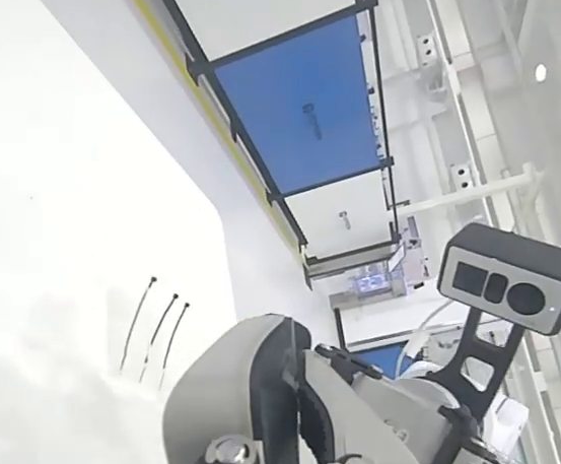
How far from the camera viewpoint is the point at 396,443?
0.091 metres

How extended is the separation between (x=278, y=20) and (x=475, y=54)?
3.712m

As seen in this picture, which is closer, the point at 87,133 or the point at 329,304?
the point at 87,133

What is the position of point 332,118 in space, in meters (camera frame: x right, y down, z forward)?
(0.334, -0.680, 3.151)

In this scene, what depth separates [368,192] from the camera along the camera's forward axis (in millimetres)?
3848

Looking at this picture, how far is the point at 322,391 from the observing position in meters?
0.110

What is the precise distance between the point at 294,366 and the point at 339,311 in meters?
5.061

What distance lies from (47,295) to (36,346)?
47 millimetres

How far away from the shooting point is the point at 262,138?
3.261 metres

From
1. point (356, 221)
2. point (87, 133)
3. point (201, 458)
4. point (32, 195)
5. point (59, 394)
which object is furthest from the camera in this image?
point (356, 221)

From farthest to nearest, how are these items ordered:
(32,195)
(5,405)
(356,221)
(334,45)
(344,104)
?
(356,221) > (344,104) > (334,45) > (32,195) > (5,405)

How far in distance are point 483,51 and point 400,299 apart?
2817 mm

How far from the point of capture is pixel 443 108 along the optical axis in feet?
17.510

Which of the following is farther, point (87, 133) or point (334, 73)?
point (334, 73)

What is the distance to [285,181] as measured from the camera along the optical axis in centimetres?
365.3

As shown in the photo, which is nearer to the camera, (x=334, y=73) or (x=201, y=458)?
(x=201, y=458)

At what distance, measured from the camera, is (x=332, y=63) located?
9.239ft

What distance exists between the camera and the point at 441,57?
17.466ft

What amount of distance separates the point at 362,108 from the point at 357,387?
3.035 meters

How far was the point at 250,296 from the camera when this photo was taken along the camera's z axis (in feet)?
9.525

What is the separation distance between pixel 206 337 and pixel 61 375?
11.71 inches

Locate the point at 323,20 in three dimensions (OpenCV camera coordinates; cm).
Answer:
(21.8, -100.3, 260.3)

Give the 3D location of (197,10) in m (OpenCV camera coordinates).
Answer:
(-0.386, -0.995, 2.500)
